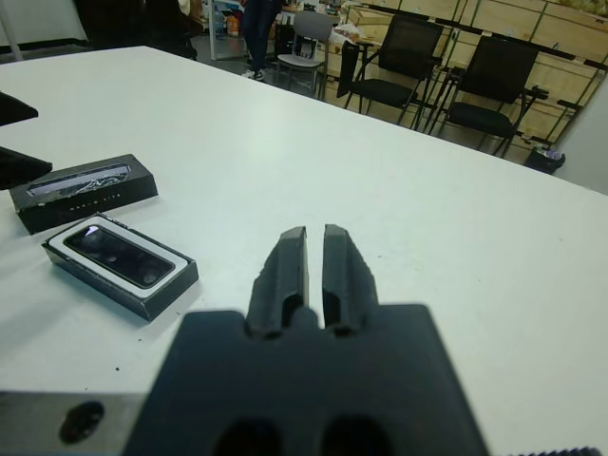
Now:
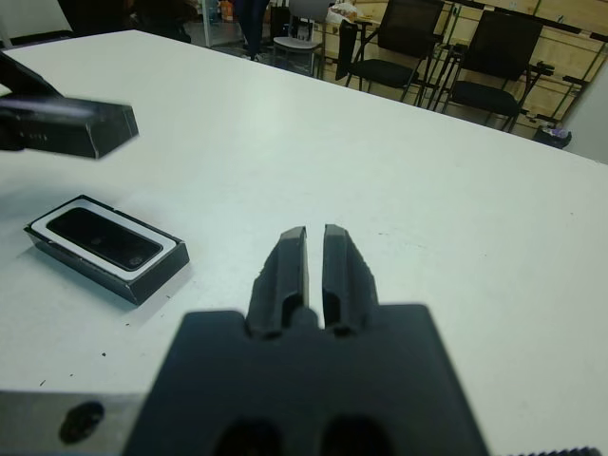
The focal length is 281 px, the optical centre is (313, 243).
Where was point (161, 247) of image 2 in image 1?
[173, 266]
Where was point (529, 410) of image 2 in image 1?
[517, 431]
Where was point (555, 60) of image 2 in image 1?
[550, 84]
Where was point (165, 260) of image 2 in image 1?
[177, 279]
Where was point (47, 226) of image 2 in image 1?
[64, 243]
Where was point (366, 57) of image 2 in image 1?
[366, 77]
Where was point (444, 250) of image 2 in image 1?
[439, 273]
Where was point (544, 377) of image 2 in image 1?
[532, 399]
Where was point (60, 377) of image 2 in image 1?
[75, 390]
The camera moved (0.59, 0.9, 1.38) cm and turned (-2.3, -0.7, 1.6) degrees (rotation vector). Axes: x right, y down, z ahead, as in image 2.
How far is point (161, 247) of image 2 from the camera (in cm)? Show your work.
Match in image 1: (173, 266)
Lens distortion: small
Corrected for the turn = (173, 266) rotated by (2.3, 0.7, -1.6) degrees = (178, 258)
Disparity in x = 178 − 161 = 17 px
Pixels from centre = 178 − 313 = -135 px
Depth = (focal length × move right − pixels from centre × move ahead) ÷ disparity = (281 × 0.59 − (-135) × 1.38) ÷ 17 = (165.79 − (-186.3)) ÷ 17 = 352.09 ÷ 17 = 20.7 cm
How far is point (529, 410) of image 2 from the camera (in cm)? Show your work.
Match in image 1: (517, 431)
Lens distortion: small
Corrected for the turn = (517, 431) rotated by (2.3, 0.7, -1.6) degrees = (522, 411)
Disparity in x = 522 − 529 = -7 px, too small to triangulate
Estimated depth ≈ 17.5 cm
